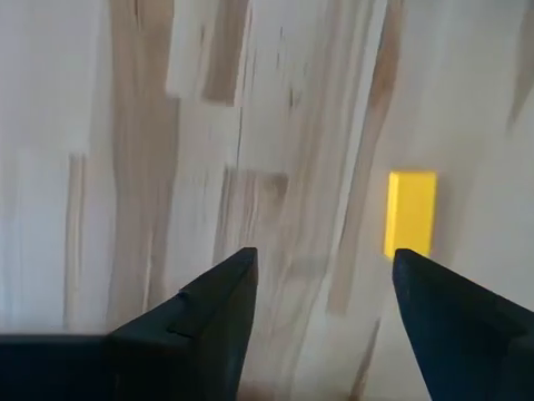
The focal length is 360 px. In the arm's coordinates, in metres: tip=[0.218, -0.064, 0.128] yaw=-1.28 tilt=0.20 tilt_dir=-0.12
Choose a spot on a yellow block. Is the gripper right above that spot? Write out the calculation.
Yellow block: pixel (411, 212)
Going straight down, the gripper lands at: (298, 196)
Gap right in the picture ≈ 0.075 m
Gap up in the picture ≈ -0.010 m
Picture right, in the arm's axes = (cos(yaw), sin(yaw)) = (cos(-1.28), sin(-1.28)) = (0.287, -0.958)
Picture up, in the arm's axes = (-sin(yaw), cos(yaw)) = (0.958, 0.287)
Move = gap right × picture right + gap up × picture up = 0.075 × (0.287, -0.958) + (-0.010) × (0.958, 0.287) = (0.012, -0.075) m
Target = tip + move = (0.218, -0.064) + (0.012, -0.075) = (0.230, -0.139) m
Distance to move = √(0.012² + (-0.075)²) = 0.076 m
Lined up (within 0.02 m)? 0.076 ≥ 0.02, so no
